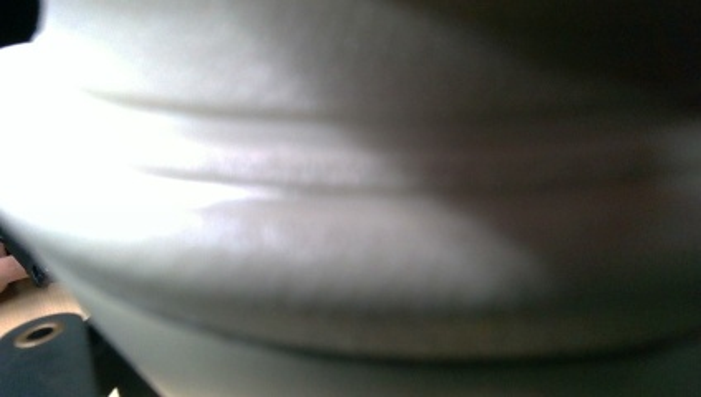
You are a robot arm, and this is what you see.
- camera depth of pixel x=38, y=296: 333 millimetres
